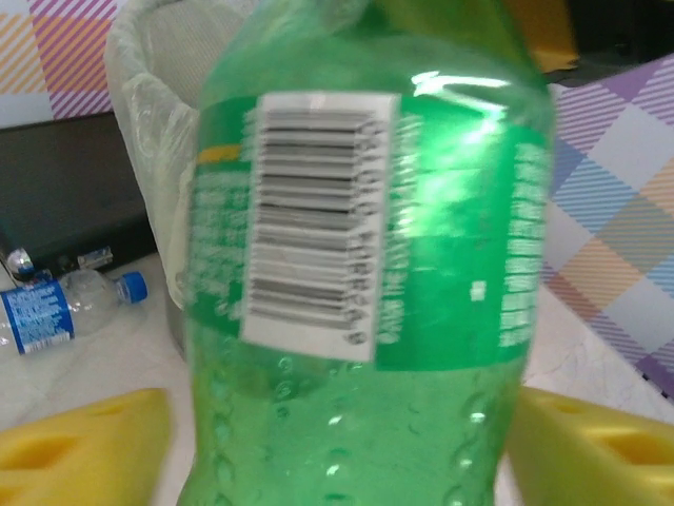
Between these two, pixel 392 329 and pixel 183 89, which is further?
pixel 183 89

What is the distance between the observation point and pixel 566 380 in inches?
20.52

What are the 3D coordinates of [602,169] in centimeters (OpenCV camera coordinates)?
(40.5, -12.7, 60.9)

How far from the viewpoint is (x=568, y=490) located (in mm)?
69

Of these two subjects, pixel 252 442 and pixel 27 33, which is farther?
pixel 27 33

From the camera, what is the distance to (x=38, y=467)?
69mm

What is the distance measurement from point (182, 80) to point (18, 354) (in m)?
0.27

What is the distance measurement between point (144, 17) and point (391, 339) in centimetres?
27.5

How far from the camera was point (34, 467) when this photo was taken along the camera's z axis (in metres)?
0.07

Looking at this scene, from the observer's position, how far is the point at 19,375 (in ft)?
1.15

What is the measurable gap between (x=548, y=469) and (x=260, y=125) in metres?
0.08

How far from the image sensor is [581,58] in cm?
10.4

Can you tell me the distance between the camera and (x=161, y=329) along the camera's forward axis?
0.42 m

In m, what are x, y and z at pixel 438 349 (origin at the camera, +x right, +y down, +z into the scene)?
(0.017, 0.015, 0.067)

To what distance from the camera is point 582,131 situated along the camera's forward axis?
61.7 cm

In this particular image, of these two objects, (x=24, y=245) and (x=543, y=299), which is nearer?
(x=24, y=245)

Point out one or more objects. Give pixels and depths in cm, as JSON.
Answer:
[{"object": "green bottle", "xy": [358, 264], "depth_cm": 6.5}]

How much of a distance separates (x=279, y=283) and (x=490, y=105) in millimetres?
44
